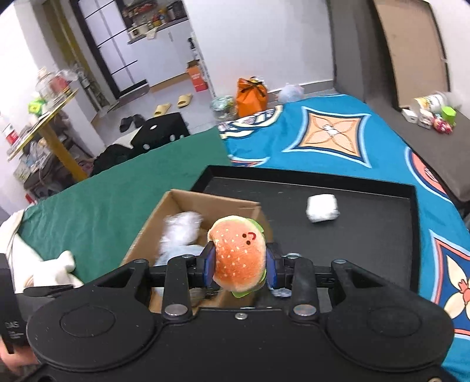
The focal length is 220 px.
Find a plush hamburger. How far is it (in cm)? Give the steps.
Pixel: (239, 260)
Edges: (233, 215), (243, 292)
Apparent size = √((243 − 233)² + (292 − 215)²) = 78 px
Real size ≈ 4.8 cm
Distance = focal length × real size / apparent size = 220 × 4.8 / 78 = 13.5 cm
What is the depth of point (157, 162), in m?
0.570
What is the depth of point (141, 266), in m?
0.083
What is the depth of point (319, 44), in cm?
121.7
